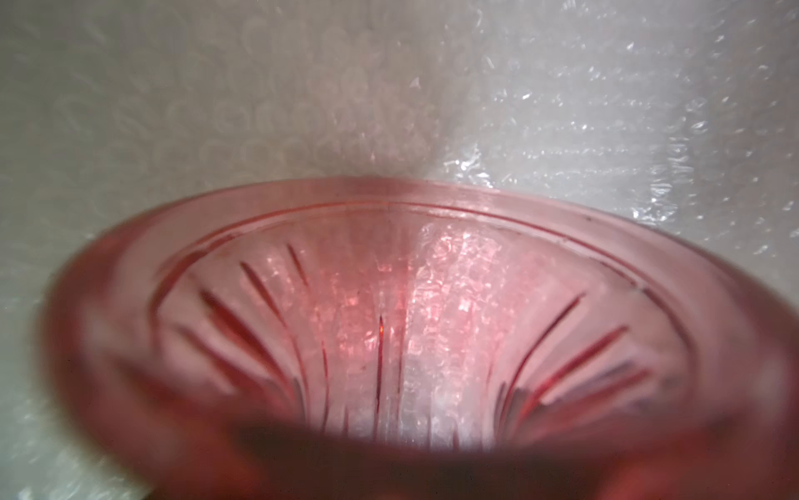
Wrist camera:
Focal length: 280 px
<question>How far left or right should I steer the arm to line up with the bubble wrap @ [622, 106]?</question>
<answer>3.8 inches right</answer>
<question>To aim at the bubble wrap @ [622, 106], must I shift up or down in what my camera sees?</question>
<answer>up</answer>
<question>Is the bubble wrap @ [622, 106] beyond where the jaws end up after a 1 inch advance along their pointing direction? (yes/no)</question>
<answer>yes</answer>
